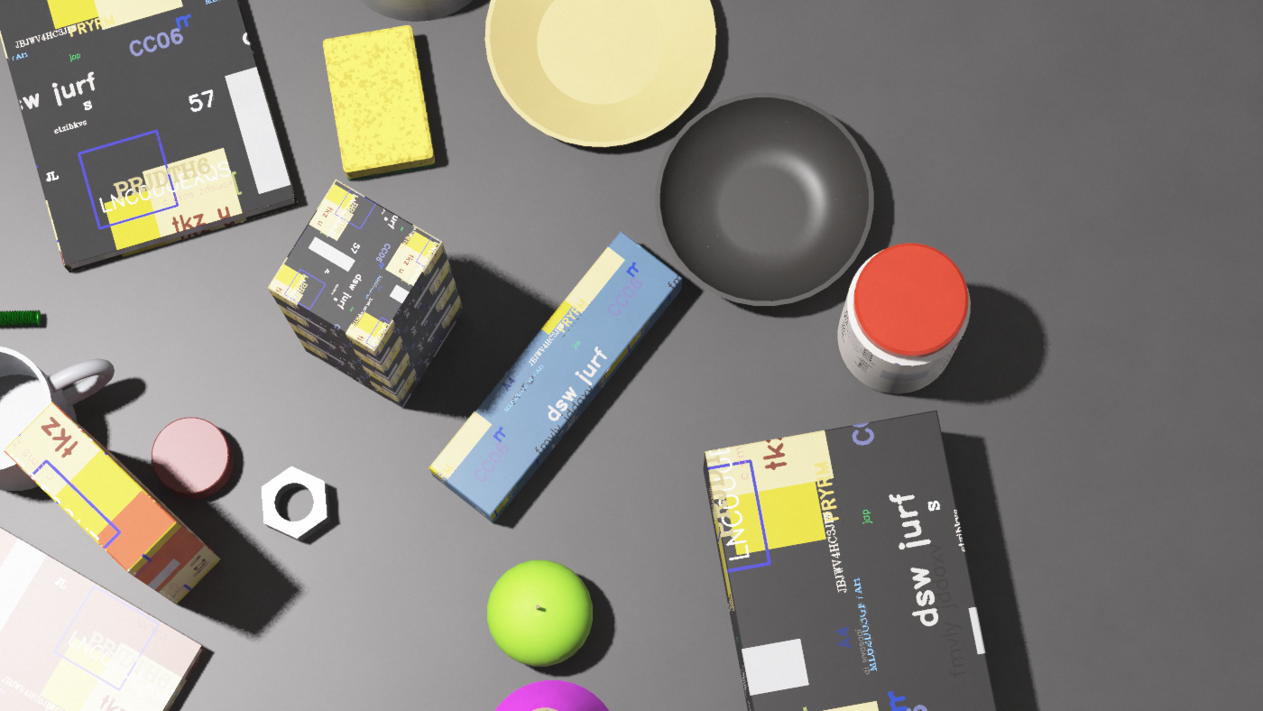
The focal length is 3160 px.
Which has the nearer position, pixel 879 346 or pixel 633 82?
pixel 879 346

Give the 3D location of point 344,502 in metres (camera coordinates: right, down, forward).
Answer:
(-0.178, 0.091, 1.950)

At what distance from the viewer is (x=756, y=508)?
1.870 metres

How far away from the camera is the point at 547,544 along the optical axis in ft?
6.378

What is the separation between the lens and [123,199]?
196.2 cm

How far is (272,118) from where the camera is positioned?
1992 mm

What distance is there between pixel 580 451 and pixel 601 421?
2.3 centimetres

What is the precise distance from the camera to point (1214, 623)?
193.3 cm

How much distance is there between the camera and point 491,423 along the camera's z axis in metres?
1.920

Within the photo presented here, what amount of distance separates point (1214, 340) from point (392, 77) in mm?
538

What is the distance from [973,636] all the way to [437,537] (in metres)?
0.337

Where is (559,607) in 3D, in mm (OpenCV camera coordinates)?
(-43, 150, 1879)

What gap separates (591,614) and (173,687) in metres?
0.257

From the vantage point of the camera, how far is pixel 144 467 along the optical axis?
6.412 feet

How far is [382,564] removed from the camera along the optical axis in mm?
1943
